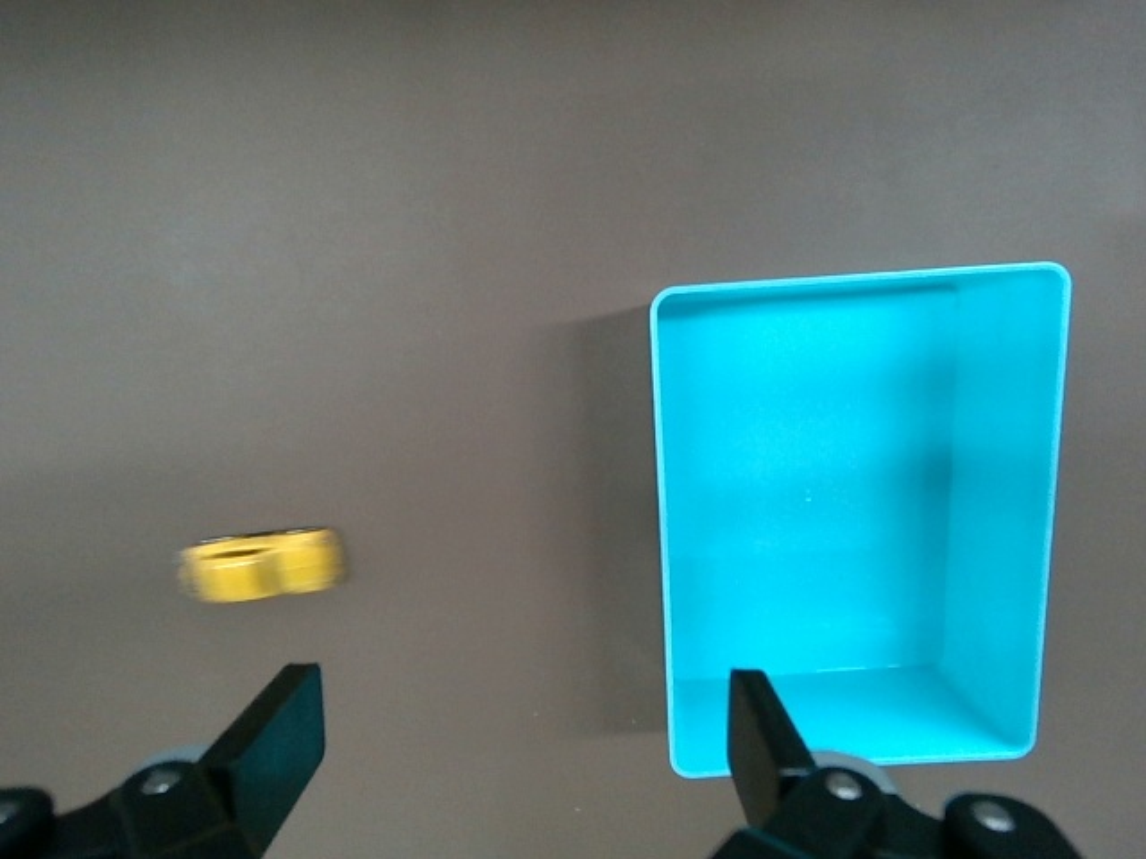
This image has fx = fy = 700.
Q1. Planning a pinch grasp on the teal bin: how wide is it?
A1. 25.1 cm.

Q2. What's the distance from my viewpoint to the teal bin?
A2. 50.8 cm.

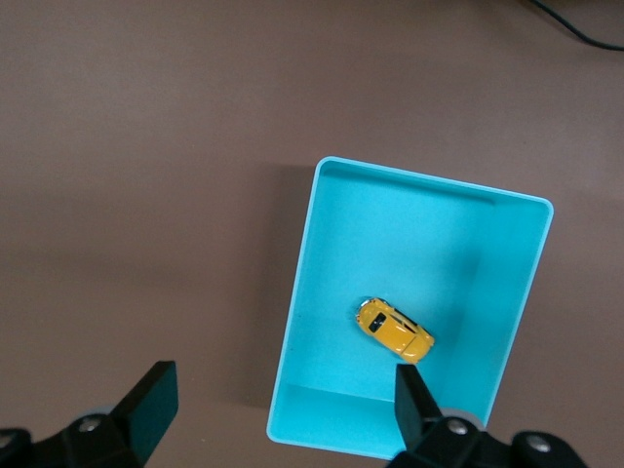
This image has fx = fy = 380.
Q3. Planning a pinch grasp on the car: how wide is it?
A3. 4.4 cm.

Q4. What's the distance from my viewpoint to the car?
A4. 46.4 cm.

